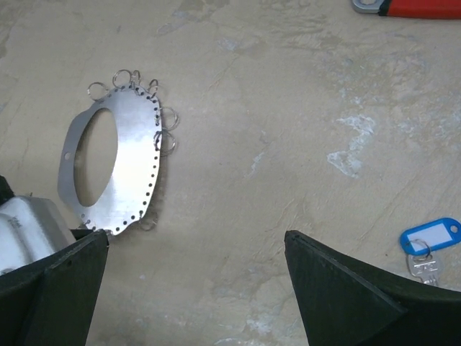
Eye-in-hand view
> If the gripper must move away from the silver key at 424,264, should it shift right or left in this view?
left
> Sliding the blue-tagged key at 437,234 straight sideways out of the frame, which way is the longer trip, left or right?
left
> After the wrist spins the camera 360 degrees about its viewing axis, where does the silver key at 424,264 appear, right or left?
right
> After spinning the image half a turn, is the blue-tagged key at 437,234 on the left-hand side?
yes
